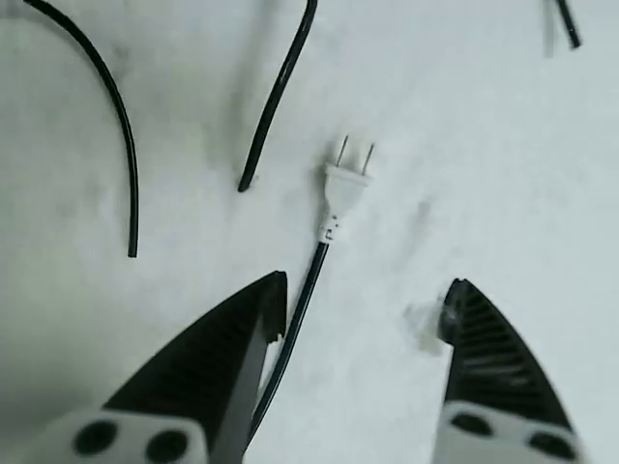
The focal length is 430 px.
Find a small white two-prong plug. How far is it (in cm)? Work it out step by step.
Pixel: (344, 186)
Edge pixels: (324, 189), (362, 192)
Span in pixels = √((362 − 324)² + (192 − 189)²) = 38 px
Real span ≈ 1.9 cm
Depth = focal length × real span / span in pixels = 430 × 1.9 / 38 = 21.5 cm
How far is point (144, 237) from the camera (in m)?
0.216
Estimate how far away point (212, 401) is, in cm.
8.5
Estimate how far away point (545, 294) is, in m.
0.236
